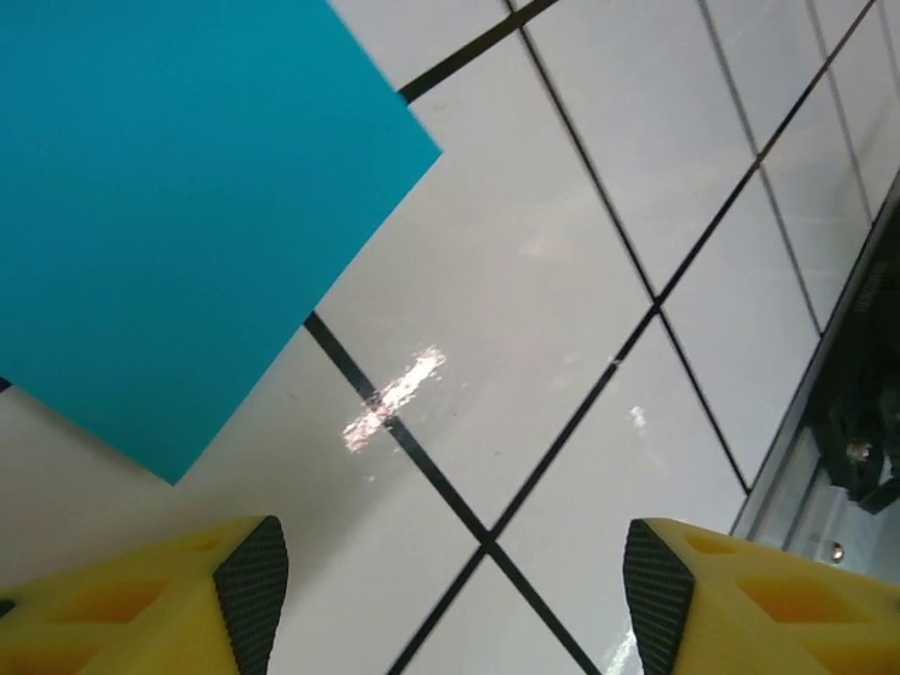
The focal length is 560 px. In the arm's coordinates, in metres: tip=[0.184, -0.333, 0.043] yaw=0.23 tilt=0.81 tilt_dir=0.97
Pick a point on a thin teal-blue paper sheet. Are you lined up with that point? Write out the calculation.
Thin teal-blue paper sheet: at (204, 155)
Spot straight below the gripper: (355, 502)
Error right in the picture ≈ -0.033 m
Error up in the picture ≈ 0.069 m
Picture right, in the arm's axes = (cos(yaw), sin(yaw)) = (cos(0.23), sin(0.23)) = (0.974, 0.228)
Picture up, in the arm's axes = (-sin(yaw), cos(yaw)) = (-0.228, 0.974)
Move = error right × picture right + error up × picture up = -0.033 × (0.974, 0.228) + 0.069 × (-0.228, 0.974) = (-0.048, 0.060) m
New position = tip + move = (0.184, -0.333) + (-0.048, 0.060) = (0.136, -0.273) m
Length of the move = √((-0.048)² + 0.060²) = 0.077 m
Lined up (within 0.02 m)? 0.077 ≥ 0.02, so no
